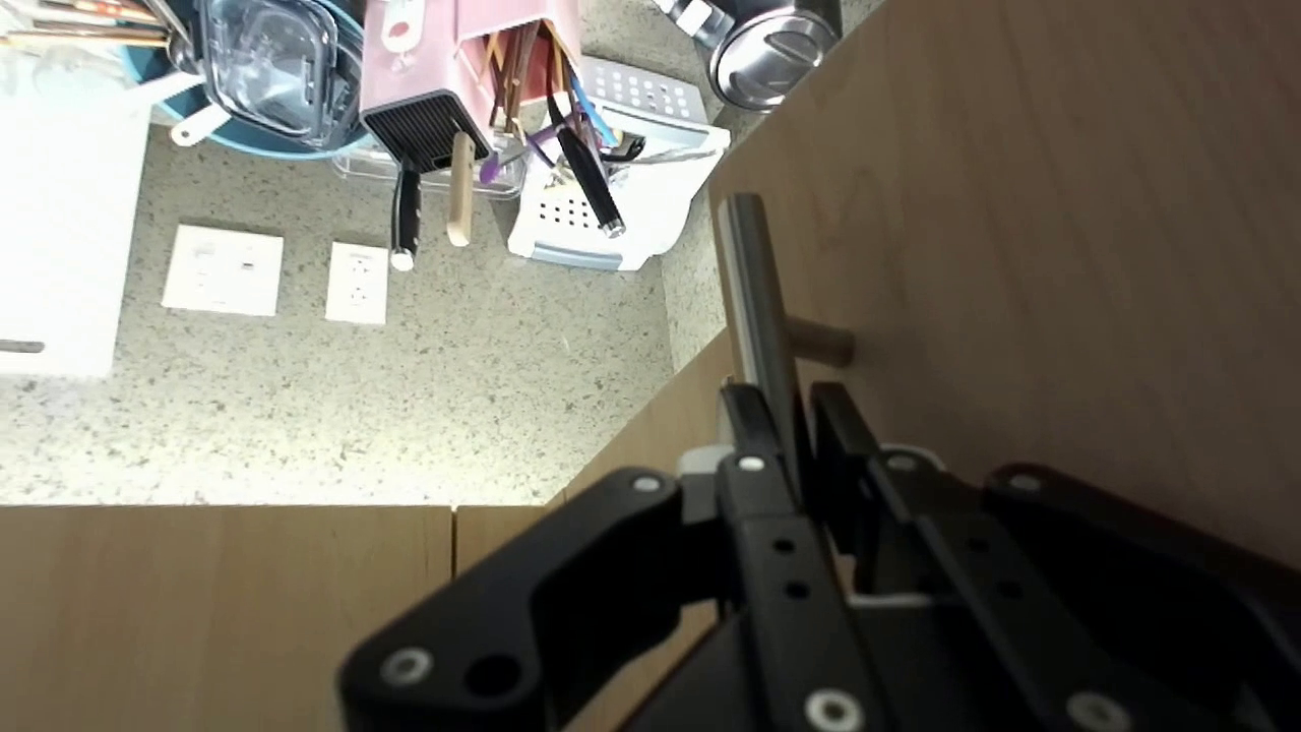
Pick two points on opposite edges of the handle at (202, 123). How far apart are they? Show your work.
True size ≈ 6.3 cm
Endpoints: (174, 141), (224, 110)
Apparent size = √((224 - 174)² + (141 - 110)²) = 59 px
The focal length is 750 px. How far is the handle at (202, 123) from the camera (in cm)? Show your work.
Depth = focal length · true size / apparent size = 750 · 6.3 / 59 = 80.1 cm
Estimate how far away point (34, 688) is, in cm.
44.9
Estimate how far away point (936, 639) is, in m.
0.090
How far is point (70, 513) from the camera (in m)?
0.494
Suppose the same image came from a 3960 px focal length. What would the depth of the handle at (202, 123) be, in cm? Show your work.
Depth = focal length · true size / apparent size = 3960 · 6.3 / 59 = 422.8 cm
